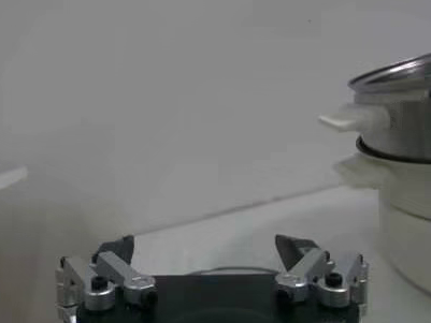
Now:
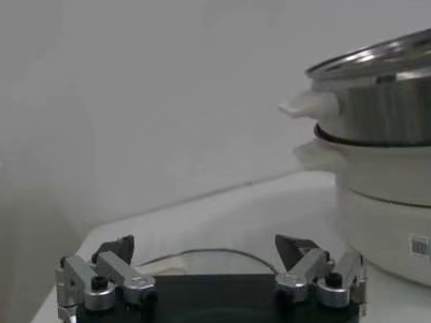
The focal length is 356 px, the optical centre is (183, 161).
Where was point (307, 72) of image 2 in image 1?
[350, 83]
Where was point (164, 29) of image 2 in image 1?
[194, 42]
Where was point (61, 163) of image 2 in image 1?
[87, 175]
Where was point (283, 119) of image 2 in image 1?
[314, 134]
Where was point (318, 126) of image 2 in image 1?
[361, 140]
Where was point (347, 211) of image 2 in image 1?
[393, 233]
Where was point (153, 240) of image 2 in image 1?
[177, 256]
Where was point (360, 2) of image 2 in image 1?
[397, 15]
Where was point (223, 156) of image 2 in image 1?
[251, 170]
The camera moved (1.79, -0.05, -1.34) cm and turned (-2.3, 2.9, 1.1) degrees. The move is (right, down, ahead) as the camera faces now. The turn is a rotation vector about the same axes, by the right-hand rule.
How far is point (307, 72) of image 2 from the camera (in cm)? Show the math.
In image 1: (350, 83)
Lens distortion: small
Corrected for the turn = (350, 83) rotated by (2.3, -2.9, -1.1) degrees = (328, 67)
Shift in x = 328 - 307 = 21 px
Pixels from centre = 328 - 183 = 145 px
Depth = (focal length * move right - pixels from centre * move ahead) / shift = (356 * 1.79 - 145 * (-1.34)) / 21 = (637.24 - (-194.3)) / 21 = 831.54 / 21 = 39.6 cm
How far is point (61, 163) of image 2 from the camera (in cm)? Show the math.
In image 1: (87, 175)
Lens distortion: small
Corrected for the turn = (87, 175) rotated by (2.3, -2.9, -1.1) degrees = (68, 163)
Shift in x = 68 - 61 = 7 px, too small to triangulate
Depth ~ 76.3 cm
